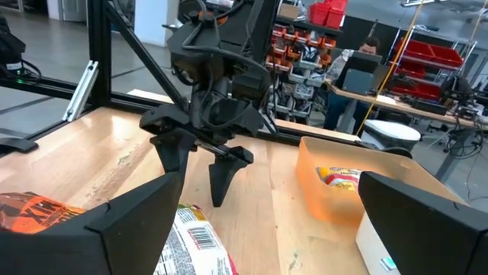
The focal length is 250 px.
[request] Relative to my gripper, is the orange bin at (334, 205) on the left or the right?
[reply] Right
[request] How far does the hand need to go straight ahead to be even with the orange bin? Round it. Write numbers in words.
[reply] Twenty-two centimetres
